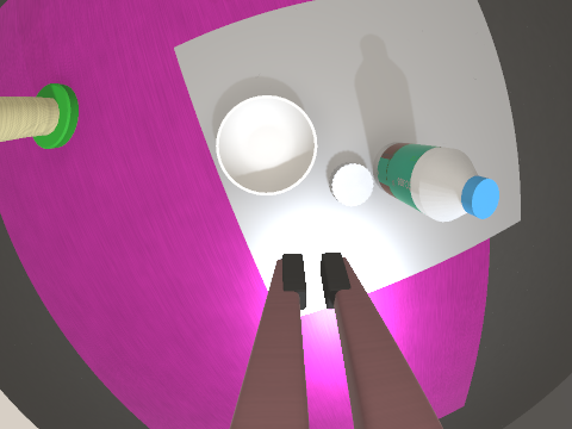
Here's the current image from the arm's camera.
[request] Of the two, the bottle near (435,181) and the cap near (350,184), which is closest to the camera? Use a full sentence.
[reply] Of the bottle near (435,181) and the cap near (350,184), the one in front from the camera's view is the bottle.
[request] which one is more distant the spot at (192,291) or the bowl near (266,145)
Use a full sentence.
[reply] In this photo, of the spot at (192,291) and the bowl near (266,145), the more distant one is the spot at (192,291).
[request] Estimate the distance from the camera to the spot at (564,126). Use a full sentence.
[reply] From the viewpoint of this photo, the spot at (564,126) is 39.2in away.
[request] the depth at the spot at (171,111)? Use a full sentence.
[reply] The estimated depth of the spot at (171,111) from the camera is 10.9in.
[request] Tell me how far into the scene the spot at (513,268) sits, measured from the camera. Use a full sentence.
[reply] The estimated depth of the spot at (513,268) from the camera is 48.8in.
[request] Could you estimate how far the spot at (37,75) is from the camera? Tell me briefly.
[reply] The depth of the spot at (37,75) is 9.4in.
[request] Tell me how far into the scene the spot at (429,308) sits, measured from the camera. Use a full sentence.
[reply] Along the camera's viewing axis, the spot at (429,308) is 14.8in out.
[request] What's the depth to the spot at (468,217)? Use a full sentence.
[reply] The range from the camera to the spot at (468,217) is 13.2in.
